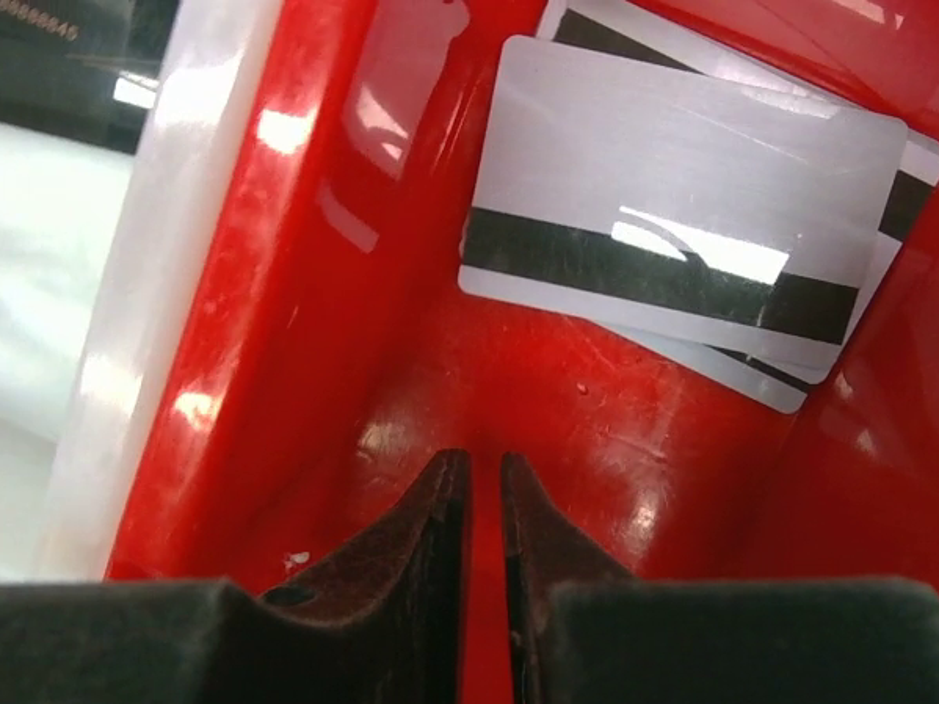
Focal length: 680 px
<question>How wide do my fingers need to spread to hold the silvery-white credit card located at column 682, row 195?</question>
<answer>54 mm</answer>
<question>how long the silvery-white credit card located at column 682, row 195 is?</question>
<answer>85 mm</answer>
